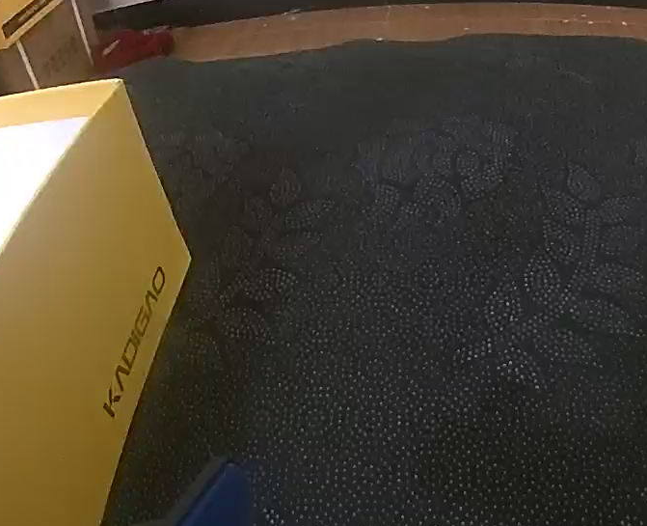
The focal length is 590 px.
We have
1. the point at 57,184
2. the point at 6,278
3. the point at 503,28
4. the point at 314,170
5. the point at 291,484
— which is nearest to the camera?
the point at 6,278

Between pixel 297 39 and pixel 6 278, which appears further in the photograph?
pixel 297 39

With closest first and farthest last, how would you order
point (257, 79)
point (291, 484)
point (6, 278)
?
point (6, 278)
point (291, 484)
point (257, 79)

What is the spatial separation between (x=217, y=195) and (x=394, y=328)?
5.54 inches

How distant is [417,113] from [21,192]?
0.780ft

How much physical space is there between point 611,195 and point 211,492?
263 mm

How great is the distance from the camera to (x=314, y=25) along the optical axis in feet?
4.84

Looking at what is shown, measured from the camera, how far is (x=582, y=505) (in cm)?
18.5

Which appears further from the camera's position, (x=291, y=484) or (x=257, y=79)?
(x=257, y=79)

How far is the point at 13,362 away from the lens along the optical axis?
172 mm

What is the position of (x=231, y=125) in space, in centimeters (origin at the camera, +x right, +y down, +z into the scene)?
(-6.3, -8.9, 38.5)

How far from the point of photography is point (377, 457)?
21.6 centimetres

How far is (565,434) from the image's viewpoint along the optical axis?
8.09 inches

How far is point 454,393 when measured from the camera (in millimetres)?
227

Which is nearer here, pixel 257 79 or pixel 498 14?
pixel 257 79

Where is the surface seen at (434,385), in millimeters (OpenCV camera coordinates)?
(44, 49, 232)

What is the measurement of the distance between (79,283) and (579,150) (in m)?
0.27

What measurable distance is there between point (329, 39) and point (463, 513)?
54.22 inches

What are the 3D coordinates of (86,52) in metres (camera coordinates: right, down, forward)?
(-0.644, -0.532, 1.393)

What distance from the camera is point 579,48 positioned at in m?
0.39

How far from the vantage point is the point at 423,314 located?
0.841 feet

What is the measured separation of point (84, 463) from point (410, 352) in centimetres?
14.2

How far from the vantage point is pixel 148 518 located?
21.4 centimetres
